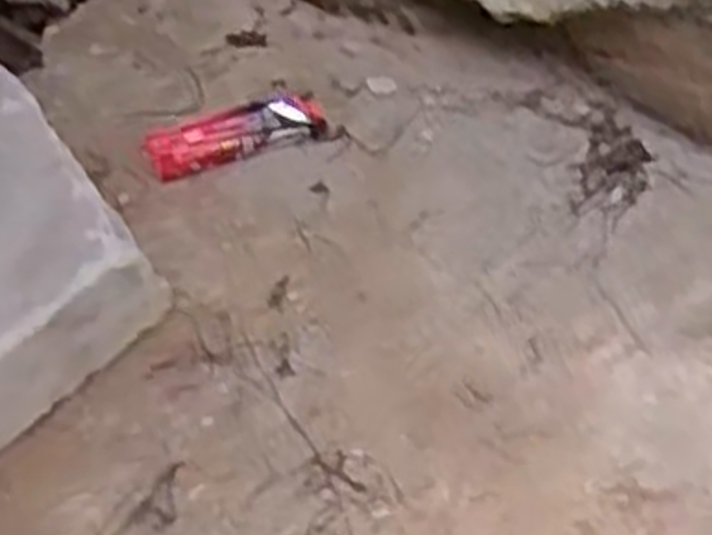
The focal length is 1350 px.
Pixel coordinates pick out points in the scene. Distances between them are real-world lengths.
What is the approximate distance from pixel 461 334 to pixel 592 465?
0.12 metres

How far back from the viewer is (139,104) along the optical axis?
977 millimetres

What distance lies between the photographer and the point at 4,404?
74.4cm

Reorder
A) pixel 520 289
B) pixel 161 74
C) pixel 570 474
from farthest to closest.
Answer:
pixel 161 74 > pixel 520 289 > pixel 570 474

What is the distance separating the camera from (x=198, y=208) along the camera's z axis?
2.897 ft

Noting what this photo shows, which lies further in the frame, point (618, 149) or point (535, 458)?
point (618, 149)

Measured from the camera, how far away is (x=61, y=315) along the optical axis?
74.2cm

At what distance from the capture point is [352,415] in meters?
0.76

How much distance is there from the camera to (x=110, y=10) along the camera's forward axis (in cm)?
107.0

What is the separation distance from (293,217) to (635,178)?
218 mm

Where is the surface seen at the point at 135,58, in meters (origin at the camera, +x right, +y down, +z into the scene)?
(-0.164, -0.155, 1.010)

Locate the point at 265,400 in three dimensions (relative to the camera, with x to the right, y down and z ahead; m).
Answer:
(-0.052, 0.077, 0.779)

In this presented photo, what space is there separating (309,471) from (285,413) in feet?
0.14

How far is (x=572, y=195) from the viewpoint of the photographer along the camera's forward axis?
855 mm

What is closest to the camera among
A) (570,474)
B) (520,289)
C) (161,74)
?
(570,474)

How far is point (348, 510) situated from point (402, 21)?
1.224 feet

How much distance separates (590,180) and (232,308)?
0.785ft

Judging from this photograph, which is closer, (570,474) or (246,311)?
(570,474)

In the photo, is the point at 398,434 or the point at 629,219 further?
the point at 629,219

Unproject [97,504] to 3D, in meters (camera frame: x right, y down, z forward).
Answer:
(-0.143, 0.130, 0.741)

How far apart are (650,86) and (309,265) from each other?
244 mm

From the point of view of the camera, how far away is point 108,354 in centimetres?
78.9

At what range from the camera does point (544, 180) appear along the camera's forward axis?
86.5 cm
